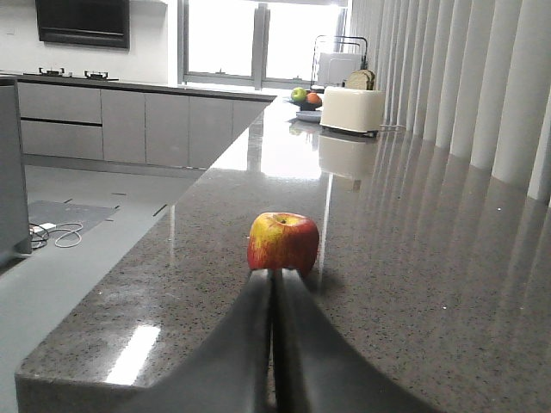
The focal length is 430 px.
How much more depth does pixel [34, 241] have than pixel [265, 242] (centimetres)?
around 216.9 centimetres
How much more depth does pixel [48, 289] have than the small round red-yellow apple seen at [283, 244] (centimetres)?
around 165.8 centimetres
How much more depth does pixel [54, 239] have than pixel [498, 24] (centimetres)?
around 154.8 centimetres
